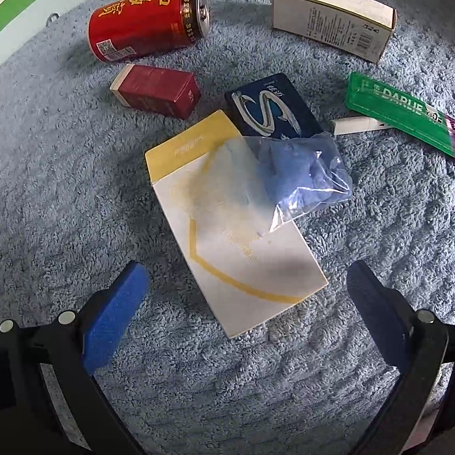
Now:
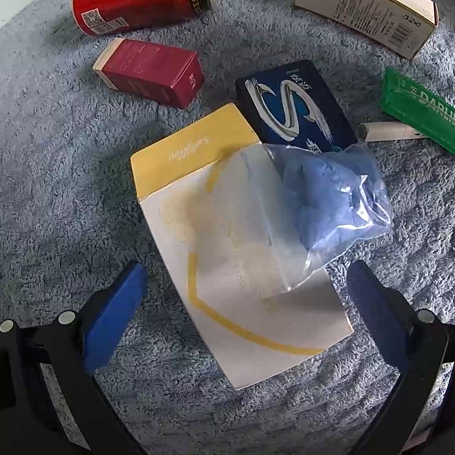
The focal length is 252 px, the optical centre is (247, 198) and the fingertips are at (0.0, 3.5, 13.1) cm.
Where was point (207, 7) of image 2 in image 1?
[200, 35]
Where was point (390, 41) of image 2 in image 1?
[356, 49]
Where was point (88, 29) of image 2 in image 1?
[102, 57]
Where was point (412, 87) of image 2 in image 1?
[375, 85]
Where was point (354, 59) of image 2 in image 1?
[325, 69]
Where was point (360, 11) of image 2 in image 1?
[327, 26]
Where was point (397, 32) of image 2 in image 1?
[361, 41]
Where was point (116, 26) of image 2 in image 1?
[126, 53]
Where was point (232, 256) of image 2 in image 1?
[221, 218]
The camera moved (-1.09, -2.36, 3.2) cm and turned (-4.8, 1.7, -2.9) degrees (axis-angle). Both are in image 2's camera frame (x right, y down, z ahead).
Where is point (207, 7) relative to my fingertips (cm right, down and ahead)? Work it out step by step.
In image 1: (200, 35)
Lens distortion: too large to triangulate
Estimated depth ≈ 14.3 cm
Right of the camera ≈ -2.9 cm
Down from the camera ≈ -13.9 cm
From the fingertips = (right, down, depth) - fingertips = (-2.9, -13.9, 14.3) - (0.0, 3.5, 13.1) = (-2.9, -17.4, 1.2) cm
Would closing now pinch that exact spot? no
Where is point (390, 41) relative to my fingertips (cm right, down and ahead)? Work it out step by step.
In image 1: (356, 49)
Lens distortion: too large to triangulate
Estimated depth ≈ 14.8 cm
Right of the camera ≈ 11.5 cm
Down from the camera ≈ -12.6 cm
From the fingertips = (right, down, depth) - fingertips = (11.5, -12.6, 14.8) - (0.0, 3.5, 13.1) = (11.5, -16.1, 1.7) cm
Would closing now pinch that exact spot? no
